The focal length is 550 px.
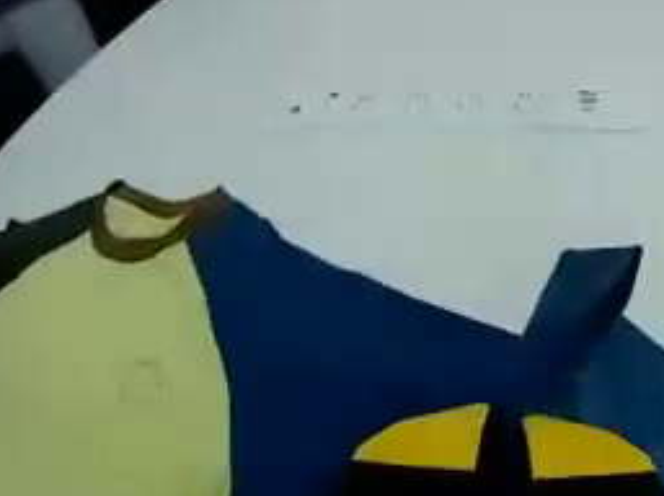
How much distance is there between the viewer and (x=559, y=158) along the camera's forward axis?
30.6 cm

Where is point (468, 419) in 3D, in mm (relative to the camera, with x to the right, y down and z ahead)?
(26, 35, 104)

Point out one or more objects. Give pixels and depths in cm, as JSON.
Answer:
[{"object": "blue sleeve", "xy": [492, 368], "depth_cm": 23.2}]

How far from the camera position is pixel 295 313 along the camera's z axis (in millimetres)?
292

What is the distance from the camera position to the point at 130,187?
431mm

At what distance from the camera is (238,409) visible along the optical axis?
0.860ft

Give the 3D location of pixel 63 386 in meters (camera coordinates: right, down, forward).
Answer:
(-0.177, 0.091, 0.313)

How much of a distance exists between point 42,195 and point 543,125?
47.0 centimetres

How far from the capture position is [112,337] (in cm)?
32.6

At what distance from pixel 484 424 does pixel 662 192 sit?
0.23m

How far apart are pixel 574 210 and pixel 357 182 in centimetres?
14.0

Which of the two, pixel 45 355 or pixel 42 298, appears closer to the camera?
pixel 45 355

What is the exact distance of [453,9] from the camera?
0.48 metres

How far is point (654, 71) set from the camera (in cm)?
33.0

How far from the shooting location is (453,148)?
0.34 m

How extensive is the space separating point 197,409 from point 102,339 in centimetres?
10.0

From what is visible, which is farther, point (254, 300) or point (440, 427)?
point (254, 300)

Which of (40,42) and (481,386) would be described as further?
(40,42)
